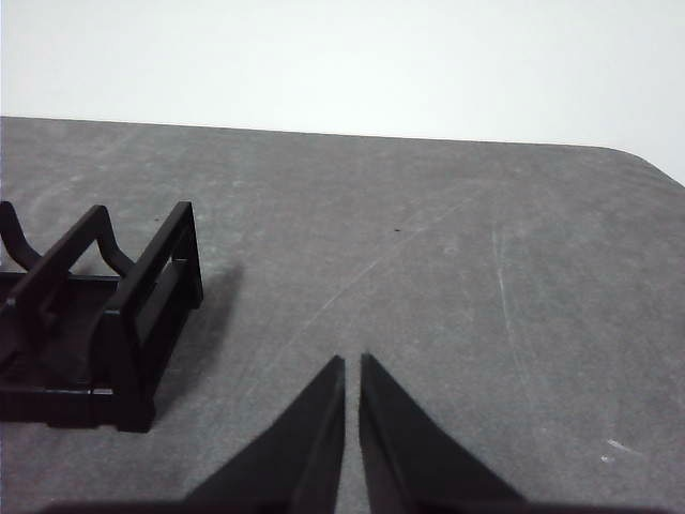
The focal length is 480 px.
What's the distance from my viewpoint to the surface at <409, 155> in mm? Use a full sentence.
The depth at the surface at <409, 155> is 651 mm.

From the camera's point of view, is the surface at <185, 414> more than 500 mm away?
No

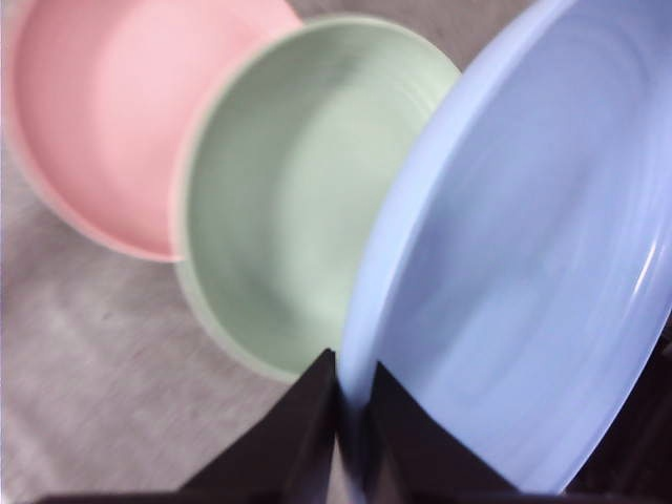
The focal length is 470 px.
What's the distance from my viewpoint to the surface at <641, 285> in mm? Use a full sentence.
The depth at the surface at <641, 285> is 207 mm.

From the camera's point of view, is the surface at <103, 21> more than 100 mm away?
Yes

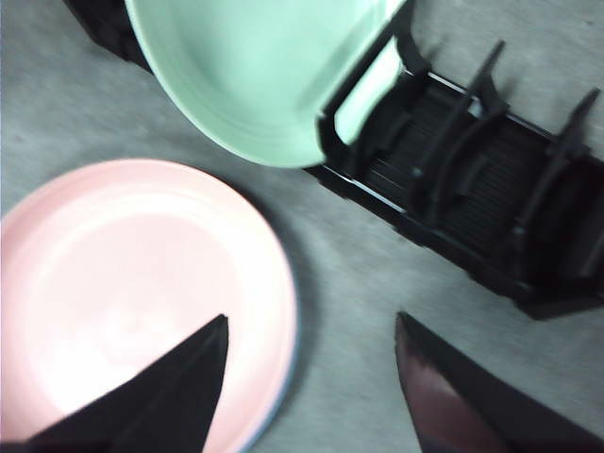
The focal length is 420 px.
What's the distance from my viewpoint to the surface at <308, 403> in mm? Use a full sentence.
The depth at the surface at <308, 403> is 266 mm.

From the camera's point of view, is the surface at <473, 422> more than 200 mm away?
No

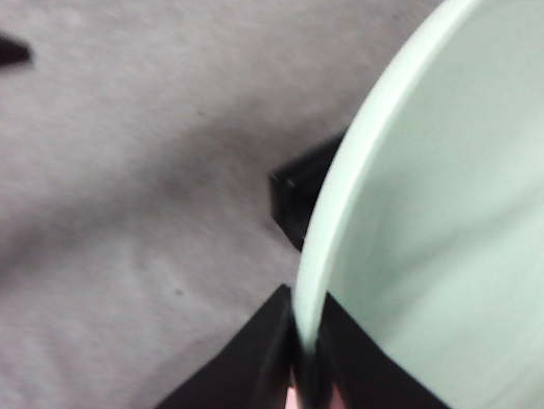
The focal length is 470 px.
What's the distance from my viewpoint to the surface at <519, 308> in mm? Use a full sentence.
The depth at the surface at <519, 308> is 184 mm.

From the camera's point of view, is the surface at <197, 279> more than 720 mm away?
No

